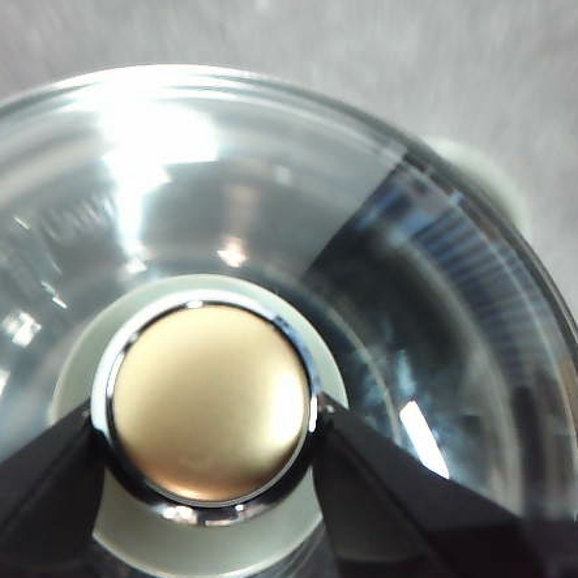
I need the width of the round knob. In centimetres, please. Answer in JSON.
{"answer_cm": 3.6}
How far back from the lens is the round knob (centimetres)? Answer in JSON.
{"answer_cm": 10.9}
